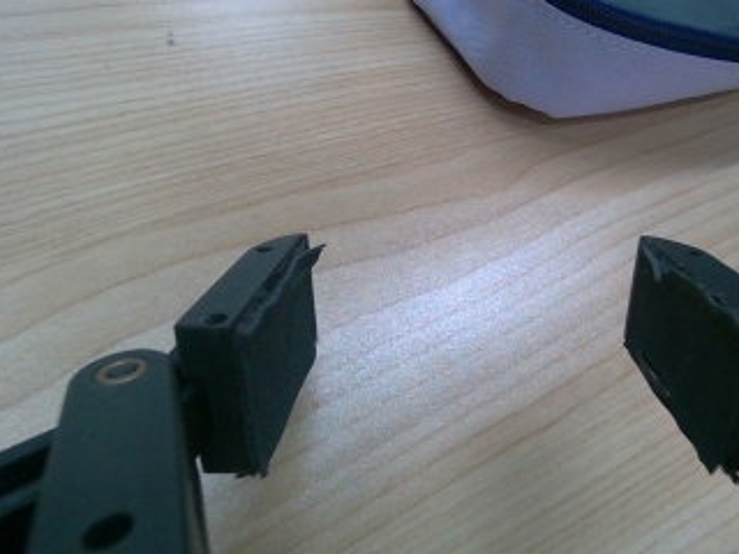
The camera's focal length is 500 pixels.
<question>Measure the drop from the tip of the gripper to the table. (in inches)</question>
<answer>about 0.9 inches</answer>
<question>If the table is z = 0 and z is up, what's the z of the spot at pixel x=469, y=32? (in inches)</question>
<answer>about 0.6 inches</answer>
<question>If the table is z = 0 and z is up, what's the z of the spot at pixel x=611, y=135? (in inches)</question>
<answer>about 0.0 inches</answer>
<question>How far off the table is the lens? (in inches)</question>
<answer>about 4.6 inches</answer>
